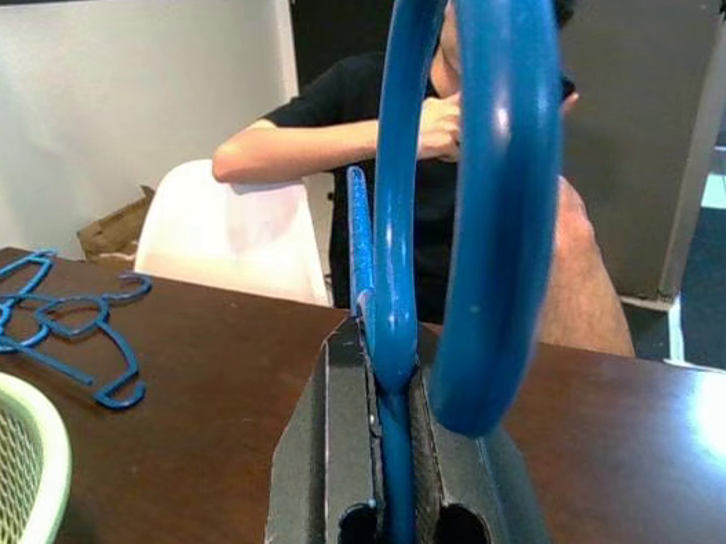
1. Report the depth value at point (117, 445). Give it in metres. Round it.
0.44 metres
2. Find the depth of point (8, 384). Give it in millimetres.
363 millimetres
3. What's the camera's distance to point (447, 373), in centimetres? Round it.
7 centimetres
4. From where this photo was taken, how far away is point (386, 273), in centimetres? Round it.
9 centimetres
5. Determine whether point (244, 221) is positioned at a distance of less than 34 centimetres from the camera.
No
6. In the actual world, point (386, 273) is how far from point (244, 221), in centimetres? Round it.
74 centimetres
